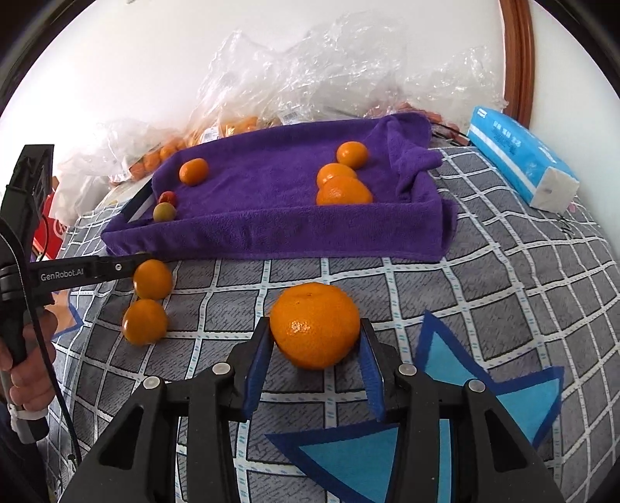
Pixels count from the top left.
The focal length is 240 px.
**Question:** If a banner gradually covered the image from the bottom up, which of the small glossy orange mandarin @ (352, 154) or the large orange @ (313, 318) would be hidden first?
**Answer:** the large orange

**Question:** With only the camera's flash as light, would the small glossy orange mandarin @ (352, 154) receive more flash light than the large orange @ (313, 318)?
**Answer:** no

